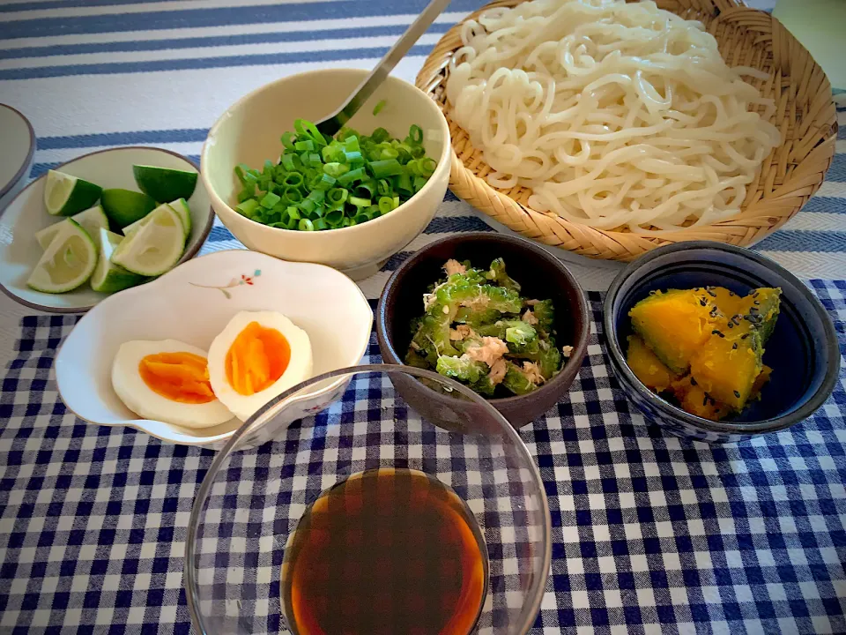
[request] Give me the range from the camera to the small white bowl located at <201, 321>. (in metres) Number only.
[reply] 0.346
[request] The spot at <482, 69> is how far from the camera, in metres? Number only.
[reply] 0.434
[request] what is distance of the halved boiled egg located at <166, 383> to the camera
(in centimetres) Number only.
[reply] 32.7
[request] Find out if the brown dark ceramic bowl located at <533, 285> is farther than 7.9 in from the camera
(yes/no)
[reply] yes
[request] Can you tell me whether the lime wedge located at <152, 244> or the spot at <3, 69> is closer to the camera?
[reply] lime wedge located at <152, 244>
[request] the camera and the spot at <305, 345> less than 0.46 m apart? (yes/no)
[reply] yes
